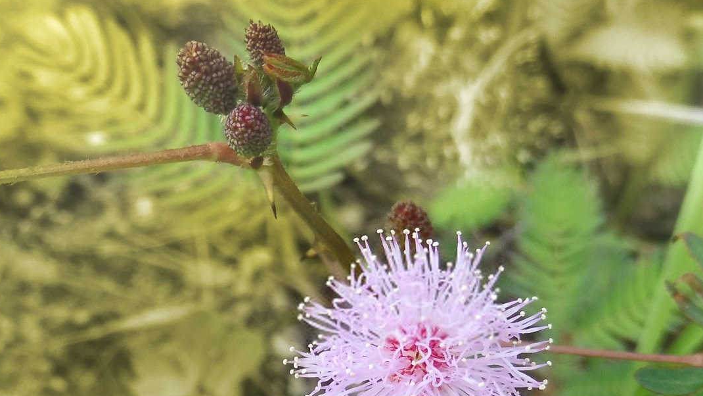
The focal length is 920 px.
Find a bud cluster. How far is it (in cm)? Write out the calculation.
Position in the image: (246, 86)
Endpoints: (180, 50), (294, 126)
Apparent size = √((294 - 180)² + (126 - 50)²) = 137 px
True size ≈ 1.1 cm
Depth = focal length · true size / apparent size = 920 · 1.1 / 137 = 7.4 cm
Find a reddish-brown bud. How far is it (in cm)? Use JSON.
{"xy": [207, 77], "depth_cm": 7.2}
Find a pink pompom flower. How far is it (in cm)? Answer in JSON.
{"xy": [420, 361], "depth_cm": 8.5}
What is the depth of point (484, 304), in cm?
8.6
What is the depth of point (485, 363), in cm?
8.5
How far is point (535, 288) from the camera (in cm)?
11.6
